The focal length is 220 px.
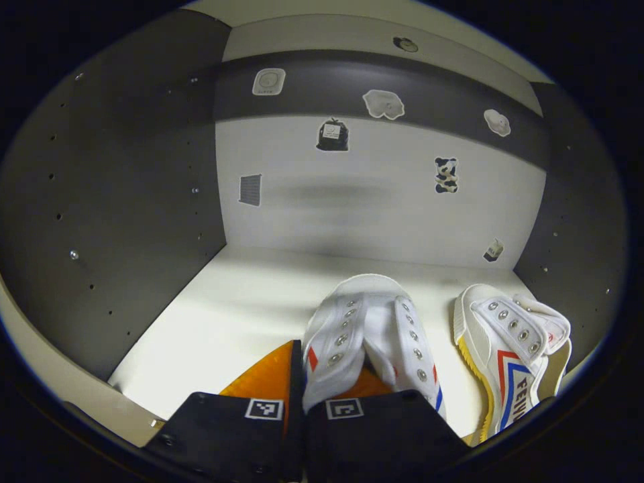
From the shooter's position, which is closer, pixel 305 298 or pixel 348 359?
pixel 348 359

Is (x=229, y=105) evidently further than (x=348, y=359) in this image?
Yes

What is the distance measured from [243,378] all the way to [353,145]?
0.26m

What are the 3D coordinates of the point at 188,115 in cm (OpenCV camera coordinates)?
(-13.9, -15.7, 16.0)

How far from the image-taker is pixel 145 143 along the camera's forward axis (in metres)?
0.12

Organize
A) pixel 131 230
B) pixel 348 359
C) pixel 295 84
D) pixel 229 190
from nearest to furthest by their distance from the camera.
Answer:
pixel 348 359 < pixel 131 230 < pixel 295 84 < pixel 229 190

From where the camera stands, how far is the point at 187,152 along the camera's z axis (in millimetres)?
181

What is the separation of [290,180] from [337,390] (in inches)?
9.61

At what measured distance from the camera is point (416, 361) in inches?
3.43

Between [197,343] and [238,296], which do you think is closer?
[197,343]

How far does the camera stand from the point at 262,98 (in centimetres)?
19.2

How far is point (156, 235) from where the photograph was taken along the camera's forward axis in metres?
0.16

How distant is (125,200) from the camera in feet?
0.37

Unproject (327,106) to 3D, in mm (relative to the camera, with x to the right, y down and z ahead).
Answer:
(9, -171, 196)

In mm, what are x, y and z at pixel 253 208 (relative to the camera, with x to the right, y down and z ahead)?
(-91, -50, 277)

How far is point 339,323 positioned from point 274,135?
9.11 inches

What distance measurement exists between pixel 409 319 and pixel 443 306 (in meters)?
0.13

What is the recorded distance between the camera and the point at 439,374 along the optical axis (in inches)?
5.12

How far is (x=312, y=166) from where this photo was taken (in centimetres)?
23.9

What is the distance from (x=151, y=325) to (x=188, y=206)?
0.502 ft

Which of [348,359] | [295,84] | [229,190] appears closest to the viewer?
[348,359]

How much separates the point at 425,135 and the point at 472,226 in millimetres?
158

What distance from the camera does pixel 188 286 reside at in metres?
0.21
